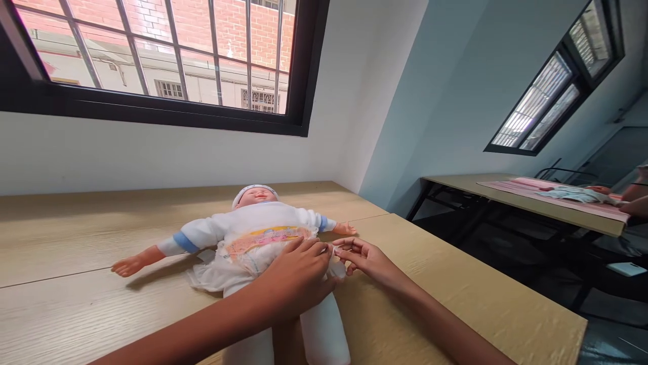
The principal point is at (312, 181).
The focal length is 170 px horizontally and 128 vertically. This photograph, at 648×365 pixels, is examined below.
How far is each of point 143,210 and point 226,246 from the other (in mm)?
443

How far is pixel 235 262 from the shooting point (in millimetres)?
232

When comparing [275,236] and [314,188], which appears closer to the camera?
[275,236]

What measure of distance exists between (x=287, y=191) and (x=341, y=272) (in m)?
0.481

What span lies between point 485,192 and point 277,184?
1.778 metres

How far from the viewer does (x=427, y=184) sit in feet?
4.349

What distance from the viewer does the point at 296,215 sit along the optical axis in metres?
0.396

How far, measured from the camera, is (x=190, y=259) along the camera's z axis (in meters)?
0.321

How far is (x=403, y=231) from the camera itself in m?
0.493

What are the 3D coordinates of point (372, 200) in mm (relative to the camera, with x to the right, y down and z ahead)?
(296, 127, 818)

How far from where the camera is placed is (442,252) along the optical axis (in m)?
0.419

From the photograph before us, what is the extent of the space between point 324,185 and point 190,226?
56.0 cm

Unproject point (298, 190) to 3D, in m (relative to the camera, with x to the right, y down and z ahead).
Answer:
(-0.063, 0.058, 0.731)

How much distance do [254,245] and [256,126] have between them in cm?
57.9

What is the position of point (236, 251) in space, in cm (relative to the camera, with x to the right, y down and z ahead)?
(-11.2, 13.9, 24.5)

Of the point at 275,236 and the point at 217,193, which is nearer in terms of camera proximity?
the point at 275,236

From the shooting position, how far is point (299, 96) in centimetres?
63.3

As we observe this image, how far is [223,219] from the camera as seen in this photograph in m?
0.344

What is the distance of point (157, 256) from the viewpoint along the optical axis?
282mm

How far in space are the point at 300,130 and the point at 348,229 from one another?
1.764 ft
